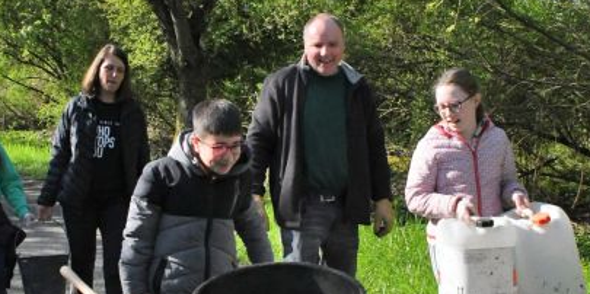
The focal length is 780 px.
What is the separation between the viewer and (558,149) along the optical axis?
955 centimetres

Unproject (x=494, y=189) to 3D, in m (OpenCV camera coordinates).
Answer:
(0.96, 0.21, 3.84)

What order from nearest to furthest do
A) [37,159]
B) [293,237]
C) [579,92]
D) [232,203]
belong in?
[232,203] → [293,237] → [579,92] → [37,159]

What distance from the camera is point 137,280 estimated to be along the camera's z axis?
329 centimetres

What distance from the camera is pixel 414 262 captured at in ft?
21.4

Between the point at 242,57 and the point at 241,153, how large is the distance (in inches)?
474

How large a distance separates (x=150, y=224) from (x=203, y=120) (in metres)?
0.54

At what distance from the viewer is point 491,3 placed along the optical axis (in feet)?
25.4

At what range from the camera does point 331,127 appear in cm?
420

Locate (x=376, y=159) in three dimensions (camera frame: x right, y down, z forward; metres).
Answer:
(0.46, 0.07, 4.45)

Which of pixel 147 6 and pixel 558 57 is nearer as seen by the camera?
pixel 558 57

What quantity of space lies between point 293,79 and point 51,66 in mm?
18826

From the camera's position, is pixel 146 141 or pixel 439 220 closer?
pixel 439 220

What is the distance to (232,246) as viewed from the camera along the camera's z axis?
11.4 ft

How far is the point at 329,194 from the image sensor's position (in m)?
4.25

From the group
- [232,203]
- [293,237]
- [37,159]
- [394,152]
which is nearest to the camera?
[232,203]

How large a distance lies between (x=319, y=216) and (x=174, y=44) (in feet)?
29.2

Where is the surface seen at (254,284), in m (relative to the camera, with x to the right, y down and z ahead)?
(-0.13, 0.45, 2.56)

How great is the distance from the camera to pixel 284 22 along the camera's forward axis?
1236cm

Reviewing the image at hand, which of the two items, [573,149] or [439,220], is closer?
[439,220]

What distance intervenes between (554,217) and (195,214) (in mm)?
1600

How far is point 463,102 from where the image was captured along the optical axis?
376 cm

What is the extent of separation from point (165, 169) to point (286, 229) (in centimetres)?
112
